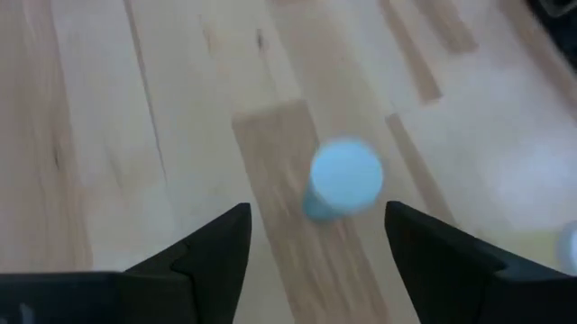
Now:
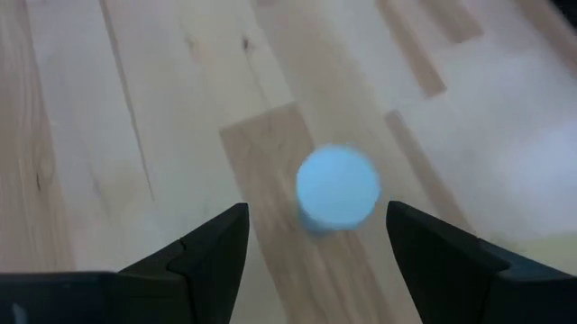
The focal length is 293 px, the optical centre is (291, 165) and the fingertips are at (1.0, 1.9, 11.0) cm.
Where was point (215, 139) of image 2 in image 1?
[226, 128]
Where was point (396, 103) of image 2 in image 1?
[396, 107]
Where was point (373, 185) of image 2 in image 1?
[378, 178]
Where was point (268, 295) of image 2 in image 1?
[271, 277]
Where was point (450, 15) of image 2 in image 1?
[449, 28]
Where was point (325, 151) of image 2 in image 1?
[337, 145]
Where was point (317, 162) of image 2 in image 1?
[329, 153]
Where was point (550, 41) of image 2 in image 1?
[536, 59]
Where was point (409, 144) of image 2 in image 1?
[407, 146]
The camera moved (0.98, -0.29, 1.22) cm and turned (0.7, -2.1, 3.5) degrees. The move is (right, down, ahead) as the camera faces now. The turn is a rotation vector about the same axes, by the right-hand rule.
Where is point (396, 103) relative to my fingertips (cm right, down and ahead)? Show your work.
In image 1: (396, 107)
Lens distortion: small
With the camera's turn undone = (396, 107) rotated by (-0.7, 2.1, -3.5) degrees = (404, 103)
Shift in x = 404 - 396 = 8 px, too small to triangulate
Depth by eye: about 17.2 cm
Right of the camera = (x - centre x) * depth / focal length = (396 - 291) * 17.2 / 293 = 6.2 cm
Down from the camera = (y - centre y) * depth / focal length = (103 - 165) * 17.2 / 293 = -3.6 cm
From the fingertips = (right, down, depth) - fingertips = (6.2, -3.6, 17.2) - (1.0, 1.9, 11.0) = (5.2, -5.5, 6.2) cm
Would closing now pinch that exact spot? no
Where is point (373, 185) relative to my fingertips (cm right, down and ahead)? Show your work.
In image 1: (378, 178)
Lens distortion: small
With the camera's turn undone = (378, 178) rotated by (-0.7, 2.1, -3.5) degrees = (391, 176)
Shift in x = 391 - 373 = 18 px
Pixels from centre = 391 - 291 = 100 px
Depth = (focal length * move right - pixels from centre * move ahead) / shift = (293 * 0.98 - 100 * 1.22) / 18 = (287.14 - 122) / 18 = 165.14 / 18 = 9.2 cm
Right of the camera = (x - centre x) * depth / focal length = (373 - 291) * 9.2 / 293 = 2.6 cm
Down from the camera = (y - centre y) * depth / focal length = (185 - 165) * 9.2 / 293 = 0.6 cm
From the fingertips = (right, down, depth) - fingertips = (2.6, 0.6, 9.2) - (1.0, 1.9, 11.0) = (1.6, -1.3, -1.8) cm
Would closing now pinch that exact spot? maybe
